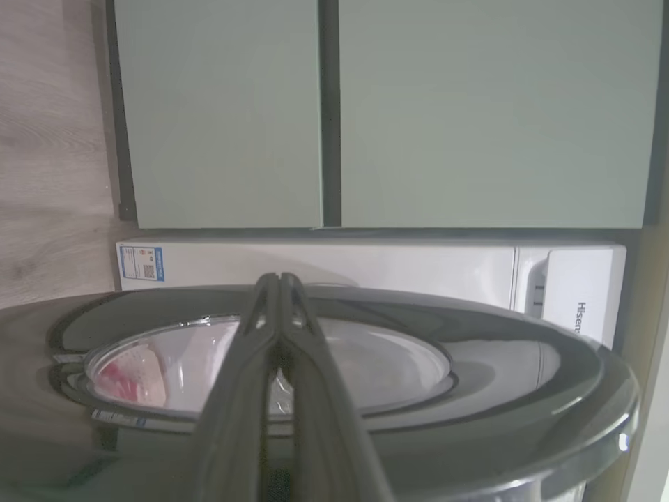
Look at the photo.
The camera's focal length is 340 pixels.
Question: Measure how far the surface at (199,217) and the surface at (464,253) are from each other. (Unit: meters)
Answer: 0.397 meters

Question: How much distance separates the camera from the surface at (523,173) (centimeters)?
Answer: 43.8 centimeters

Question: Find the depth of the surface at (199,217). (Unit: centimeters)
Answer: 53.8 centimeters

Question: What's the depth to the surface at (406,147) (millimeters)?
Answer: 455 millimeters

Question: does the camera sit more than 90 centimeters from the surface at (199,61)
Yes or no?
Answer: no

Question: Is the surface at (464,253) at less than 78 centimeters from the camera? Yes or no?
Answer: yes

